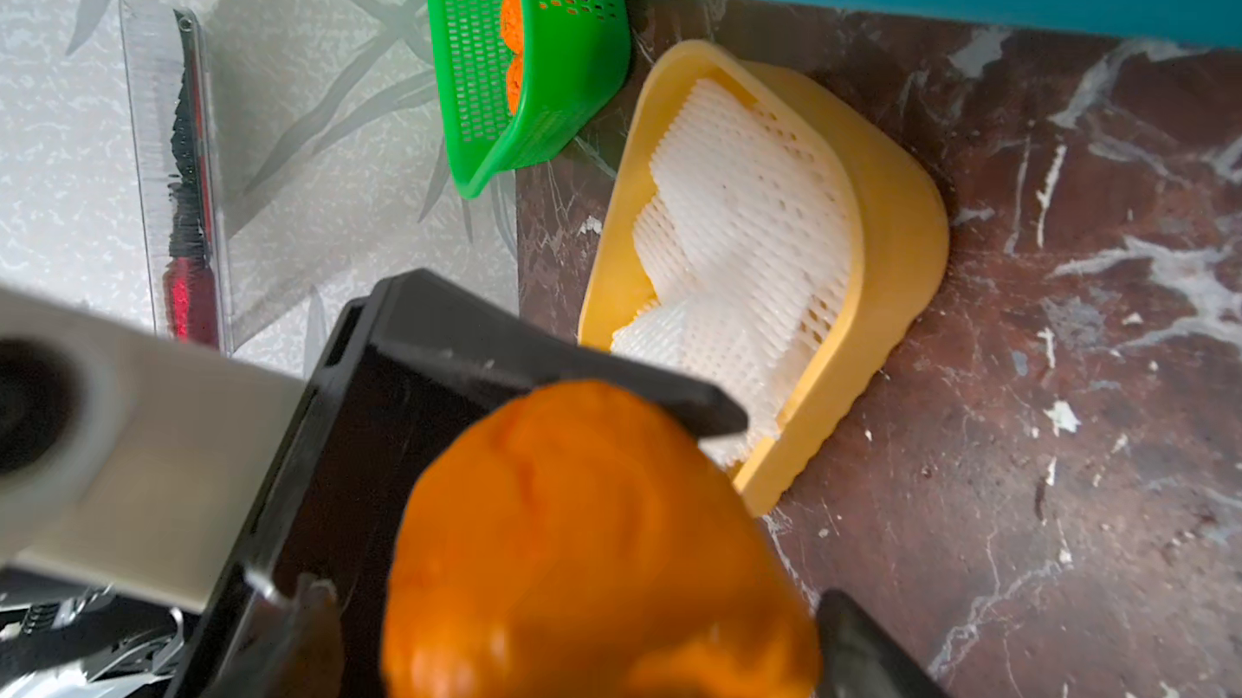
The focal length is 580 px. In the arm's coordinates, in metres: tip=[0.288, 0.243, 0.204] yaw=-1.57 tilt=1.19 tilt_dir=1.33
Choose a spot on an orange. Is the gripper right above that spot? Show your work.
Orange: pixel (601, 644)
Going straight down, the gripper lands at: (1203, 405)
Error right in the picture ≈ 0.021 m, after correcting for the viewing angle (in raw pixels, the point is left of the landing spot)
Error up in the picture ≈ 0.015 m, after correcting for the viewing angle (in raw pixels, the point is below the landing spot)
Picture right, in the arm's axes = (cos(yaw), sin(yaw)) = (cos(-1.57), sin(-1.57)) = (0.001, -1.000)
Picture up, in the arm's axes = (-sin(yaw), cos(yaw)) = (1.000, 0.001)
Move = error right × picture right + error up × picture up = 0.021 × (0.001, -1.000) + 0.015 × (1.000, 0.001) = (0.015, -0.021) m
Target = tip + move = (0.288, 0.243) + (0.015, -0.021) = (0.303, 0.222) m
Distance to move = √(0.015² + (-0.021)²) = 0.026 m
Lined up (within 0.02 m)? 0.026 ≥ 0.02, so no
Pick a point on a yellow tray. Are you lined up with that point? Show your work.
Yellow tray: pixel (895, 211)
Going straight down, the gripper lands at: (1203, 405)
Error right in the picture ≈ -0.071 m
Error up in the picture ≈ 0.046 m
Picture right, in the arm's axes = (cos(yaw), sin(yaw)) = (cos(-1.57), sin(-1.57)) = (0.001, -1.000)
Picture up, in the arm's axes = (-sin(yaw), cos(yaw)) = (1.000, 0.001)
Move = error right × picture right + error up × picture up = -0.071 × (0.001, -1.000) + 0.046 × (1.000, 0.001) = (0.046, 0.071) m
Target = tip + move = (0.288, 0.243) + (0.046, 0.071) = (0.334, 0.314) m
Distance to move = √(0.046² + 0.071²) = 0.085 m
Lined up (within 0.02 m)? 0.085 ≥ 0.02, so no
